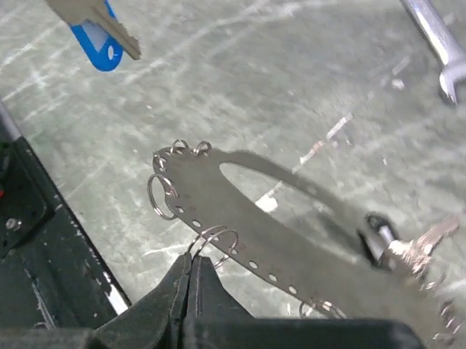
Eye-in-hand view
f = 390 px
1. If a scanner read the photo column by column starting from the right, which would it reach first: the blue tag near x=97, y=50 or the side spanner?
the side spanner
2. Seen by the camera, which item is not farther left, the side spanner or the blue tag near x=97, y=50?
the side spanner
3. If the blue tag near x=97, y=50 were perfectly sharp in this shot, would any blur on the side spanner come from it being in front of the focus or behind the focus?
behind the focus
